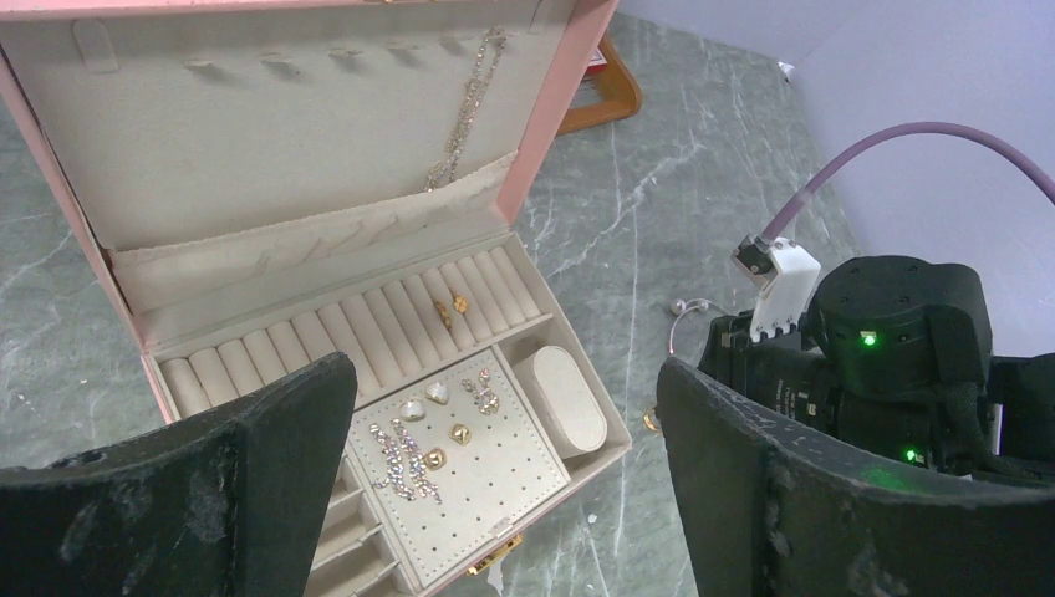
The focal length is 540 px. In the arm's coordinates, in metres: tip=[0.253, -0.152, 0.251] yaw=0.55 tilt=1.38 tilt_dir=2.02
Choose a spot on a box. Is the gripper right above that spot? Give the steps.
Box: pixel (243, 124)
Where the gripper would land: (373, 460)
Gap right in the image ≈ -0.088 m
Gap up in the image ≈ 0.103 m
Image right, in the arm's axes = (cos(yaw), sin(yaw)) = (cos(0.55), sin(0.55)) = (0.853, 0.523)
Image up, in the arm's axes = (-sin(yaw), cos(yaw)) = (-0.523, 0.853)
Move = gap right · image right + gap up · image up = -0.088 · (0.853, 0.523) + 0.103 · (-0.523, 0.853) = (-0.129, 0.042) m
New position = tip + move = (0.253, -0.152) + (-0.129, 0.042) = (0.124, -0.110) m
Distance to move = √((-0.129)² + 0.042²) = 0.136 m
Lined up (within 0.02 m)? 0.136 ≥ 0.02, so no
